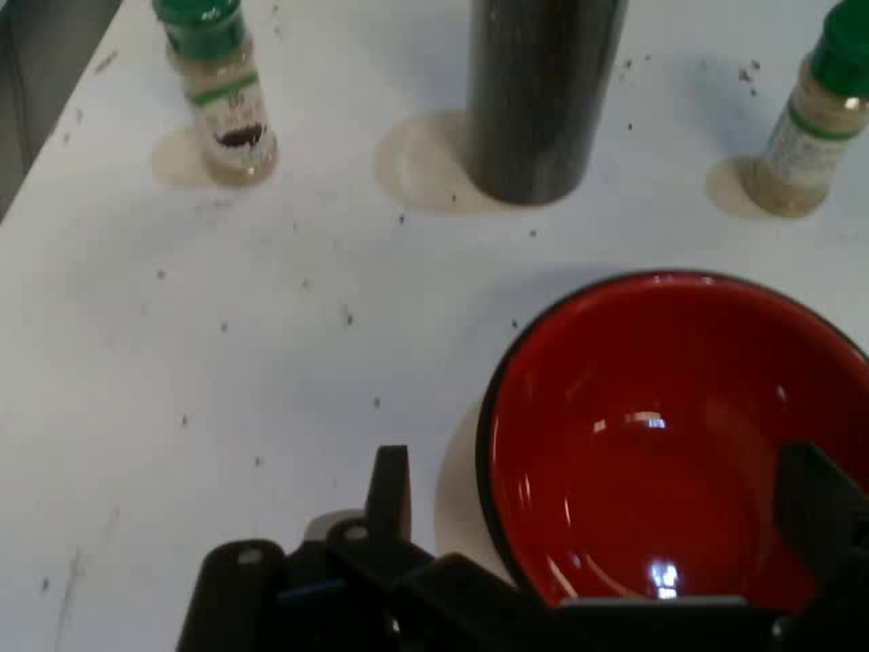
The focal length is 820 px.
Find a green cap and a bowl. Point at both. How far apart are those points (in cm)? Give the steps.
Green cap: at (207, 30), depth ≈ 34.0 cm
Bowl: at (644, 406), depth ≈ 35.5 cm
Difference in the image plane ≈ 24.1 cm
Depth difference = 35.5 - 34.0 = 1.5 cm
Distance = √(difference in the image plane² + depth difference²) = √(24.1² + 1.5²) = 24.1 cm
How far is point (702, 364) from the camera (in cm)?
34.3
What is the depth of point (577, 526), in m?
0.336
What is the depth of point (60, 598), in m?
0.328
